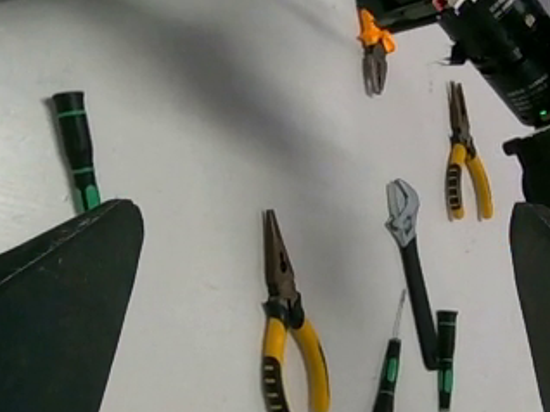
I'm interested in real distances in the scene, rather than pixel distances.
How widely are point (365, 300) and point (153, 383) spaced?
22.7 centimetres

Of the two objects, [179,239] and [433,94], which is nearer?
[179,239]

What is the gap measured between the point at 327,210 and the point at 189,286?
0.519ft

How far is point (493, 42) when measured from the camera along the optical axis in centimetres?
38.7

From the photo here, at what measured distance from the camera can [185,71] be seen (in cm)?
49.8

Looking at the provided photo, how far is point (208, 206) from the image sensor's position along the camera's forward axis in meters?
0.502

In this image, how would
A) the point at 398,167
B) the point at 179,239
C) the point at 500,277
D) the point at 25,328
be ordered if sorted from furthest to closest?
the point at 500,277 → the point at 398,167 → the point at 179,239 → the point at 25,328

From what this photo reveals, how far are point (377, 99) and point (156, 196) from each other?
278mm

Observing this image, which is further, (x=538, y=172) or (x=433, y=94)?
(x=433, y=94)

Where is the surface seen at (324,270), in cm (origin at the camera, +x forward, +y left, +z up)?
(58.2, -4.3, -5.4)

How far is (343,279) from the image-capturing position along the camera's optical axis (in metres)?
0.598

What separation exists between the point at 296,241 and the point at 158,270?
13.4 centimetres

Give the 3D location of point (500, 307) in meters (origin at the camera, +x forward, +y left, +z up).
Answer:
(0.790, -0.266, -0.119)

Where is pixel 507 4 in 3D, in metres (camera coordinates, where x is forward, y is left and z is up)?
(0.374, -0.135, 0.117)

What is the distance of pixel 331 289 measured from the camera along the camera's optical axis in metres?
0.585

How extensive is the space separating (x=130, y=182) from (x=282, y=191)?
13.9 cm

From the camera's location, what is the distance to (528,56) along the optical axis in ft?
1.280

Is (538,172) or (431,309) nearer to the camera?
(538,172)

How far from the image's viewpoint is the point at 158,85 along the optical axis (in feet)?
1.572

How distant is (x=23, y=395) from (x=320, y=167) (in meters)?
0.494

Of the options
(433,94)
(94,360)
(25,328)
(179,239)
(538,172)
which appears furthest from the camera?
(433,94)

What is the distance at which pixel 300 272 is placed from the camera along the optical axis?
1.843 feet

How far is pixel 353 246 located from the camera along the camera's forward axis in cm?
61.2
